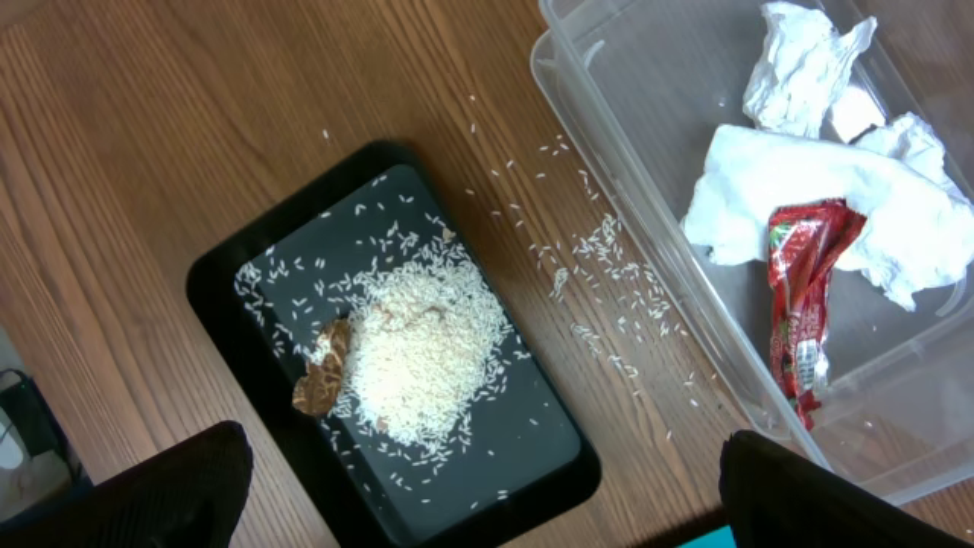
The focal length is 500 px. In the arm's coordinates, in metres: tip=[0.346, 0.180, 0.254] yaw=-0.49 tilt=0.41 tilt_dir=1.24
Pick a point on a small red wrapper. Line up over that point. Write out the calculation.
Small red wrapper: pixel (813, 230)
Going straight down, the gripper lands at: (513, 303)
Error right in the image ≈ 0.181 m
Error up in the image ≈ 0.052 m
Image right, in the arm's axes = (cos(yaw), sin(yaw)) = (cos(-0.49), sin(-0.49)) = (0.882, -0.471)
Image up, in the arm's axes = (-sin(yaw), cos(yaw)) = (0.471, 0.882)
Move = error right * image right + error up * image up = 0.181 * (0.882, -0.471) + 0.052 * (0.471, 0.882) = (0.184, -0.039) m
Goal = tip + move = (0.346, 0.180) + (0.184, -0.039) = (0.530, 0.141) m
Length of the move = sqrt(0.184^2 + (-0.039)^2) = 0.188 m
Lined up before the move (within 0.02 m)? 0.188 >= 0.02, so no
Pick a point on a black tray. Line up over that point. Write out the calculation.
Black tray: pixel (528, 457)
Going straight down, the gripper lands at: (513, 303)
Error right in the image ≈ 0.012 m
Error up in the image ≈ -0.112 m
Image right, in the arm's axes = (cos(yaw), sin(yaw)) = (cos(-0.49), sin(-0.49)) = (0.882, -0.471)
Image up, in the arm's axes = (-sin(yaw), cos(yaw)) = (0.471, 0.882)
Move = error right * image right + error up * image up = 0.012 * (0.882, -0.471) + (-0.112) * (0.471, 0.882) = (-0.042, -0.104) m
Goal = tip + move = (0.346, 0.180) + (-0.042, -0.104) = (0.304, 0.076) m
Length of the move = sqrt((-0.042)^2 + (-0.104)^2) = 0.112 m
Lined up before the move (within 0.02 m)? 0.112 >= 0.02, so no
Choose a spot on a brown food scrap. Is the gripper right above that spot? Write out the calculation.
Brown food scrap: pixel (320, 385)
Going straight down, the gripper lands at: (513, 303)
Error right in the image ≈ -0.134 m
Error up in the image ≈ -0.058 m
Image right, in the arm's axes = (cos(yaw), sin(yaw)) = (cos(-0.49), sin(-0.49)) = (0.882, -0.471)
Image up, in the arm's axes = (-sin(yaw), cos(yaw)) = (0.471, 0.882)
Move = error right * image right + error up * image up = -0.134 * (0.882, -0.471) + (-0.058) * (0.471, 0.882) = (-0.146, 0.012) m
Goal = tip + move = (0.346, 0.180) + (-0.146, 0.012) = (0.200, 0.192) m
Length of the move = sqrt((-0.146)^2 + 0.012^2) = 0.146 m
Lined up (within 0.02 m)? 0.146 >= 0.02, so no
